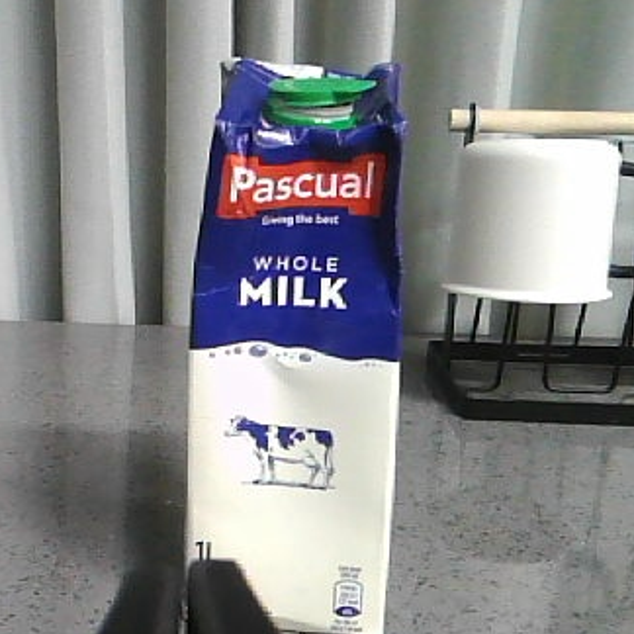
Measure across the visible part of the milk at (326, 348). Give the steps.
True span ~ 7.0 cm
Edges: (190, 343), (400, 352)
Span in pixels = sqrt((400 - 190)**2 + (352 - 343)**2) = 210 px
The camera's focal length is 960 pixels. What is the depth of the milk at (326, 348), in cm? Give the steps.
Depth = focal length * true span / span in pixels = 960 * 7.0 / 210 = 32.0 cm
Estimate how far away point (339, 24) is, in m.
0.75
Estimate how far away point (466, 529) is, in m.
0.44
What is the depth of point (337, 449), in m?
0.33
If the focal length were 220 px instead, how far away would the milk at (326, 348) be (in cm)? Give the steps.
Depth = focal length * true span / span in pixels = 220 * 7.0 / 210 = 7.3 cm
